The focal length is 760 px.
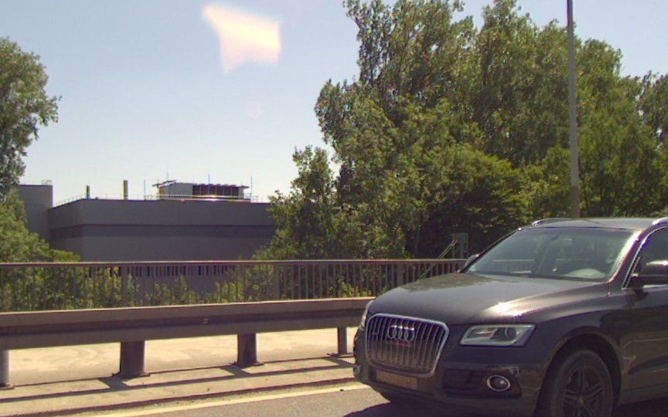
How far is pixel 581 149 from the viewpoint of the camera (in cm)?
4885

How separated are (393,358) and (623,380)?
1672 mm

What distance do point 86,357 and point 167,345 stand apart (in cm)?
116

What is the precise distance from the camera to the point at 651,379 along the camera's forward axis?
6307mm

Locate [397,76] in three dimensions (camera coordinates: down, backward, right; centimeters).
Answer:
(-1140, -7074, 544)

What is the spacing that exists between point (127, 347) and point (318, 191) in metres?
42.6

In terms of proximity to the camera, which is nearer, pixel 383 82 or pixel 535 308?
pixel 535 308

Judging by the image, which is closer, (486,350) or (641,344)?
(486,350)

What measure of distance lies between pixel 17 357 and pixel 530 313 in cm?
510

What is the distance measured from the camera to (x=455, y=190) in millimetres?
51878

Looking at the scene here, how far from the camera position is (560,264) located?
8.21 m

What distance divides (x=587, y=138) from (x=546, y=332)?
48336mm

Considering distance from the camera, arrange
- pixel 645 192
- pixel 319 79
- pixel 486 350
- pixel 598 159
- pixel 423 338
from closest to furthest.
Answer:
pixel 486 350 → pixel 423 338 → pixel 598 159 → pixel 645 192 → pixel 319 79

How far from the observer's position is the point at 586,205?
47.9 m

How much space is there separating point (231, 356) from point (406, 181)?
4168 cm

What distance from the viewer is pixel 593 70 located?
239 ft

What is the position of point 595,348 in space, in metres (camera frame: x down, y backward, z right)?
(0.97, -5.76, 1.83)

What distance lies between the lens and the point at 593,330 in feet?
20.4

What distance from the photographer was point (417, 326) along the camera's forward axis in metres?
6.19

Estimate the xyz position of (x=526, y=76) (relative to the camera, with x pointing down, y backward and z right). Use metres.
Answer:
(-11.34, -72.02, 16.83)

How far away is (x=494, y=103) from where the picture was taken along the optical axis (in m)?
72.3

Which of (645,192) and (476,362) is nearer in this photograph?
(476,362)

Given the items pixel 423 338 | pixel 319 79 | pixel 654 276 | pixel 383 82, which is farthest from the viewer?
pixel 319 79
